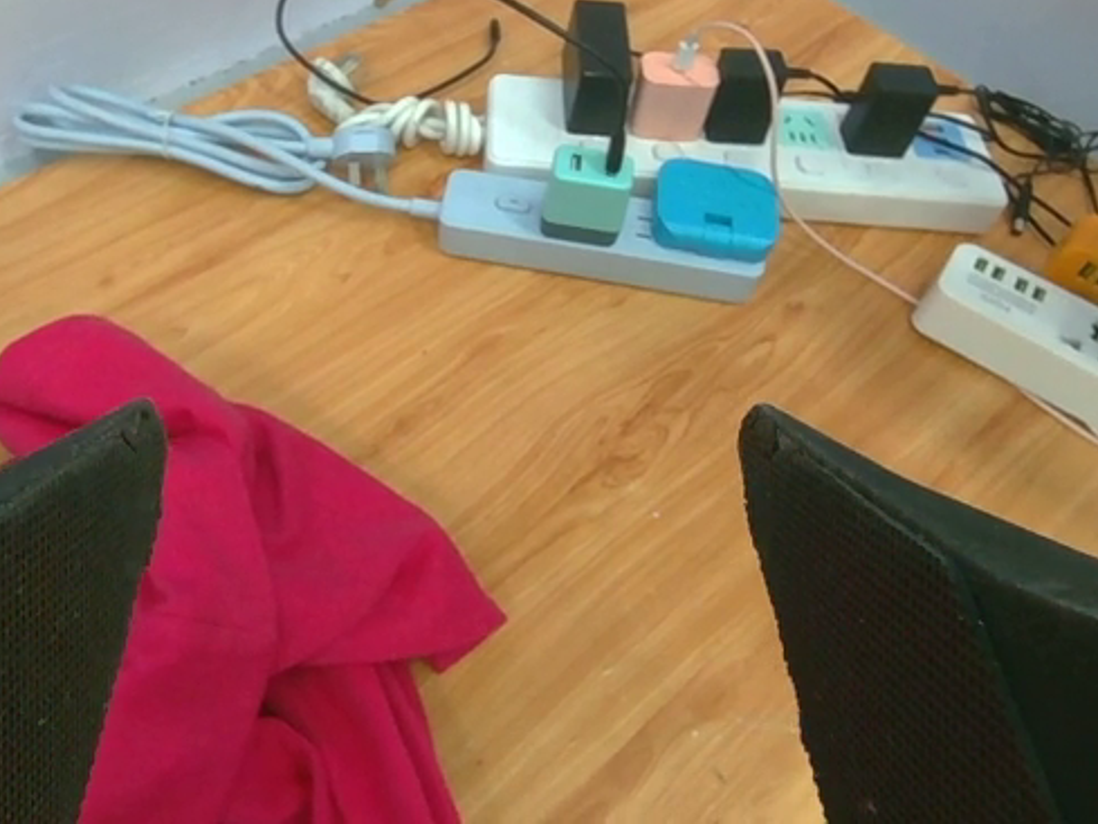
Does the teal adapter at (589, 194) have a width smaller than 0.03 m? True or false?
Answer: False
The grey power strip at (490, 205) is the goal; which way does the red cloth at (310, 589) move relative to the camera: farther or closer?
Answer: Farther
Quick one: in the image, is the teal adapter at (589, 194) down or up from the red cloth at (310, 589)?
Answer: Up
From what you can see on screen, is the grey power strip at (490, 205) up or down from the red cloth at (310, 589)?
Answer: Up
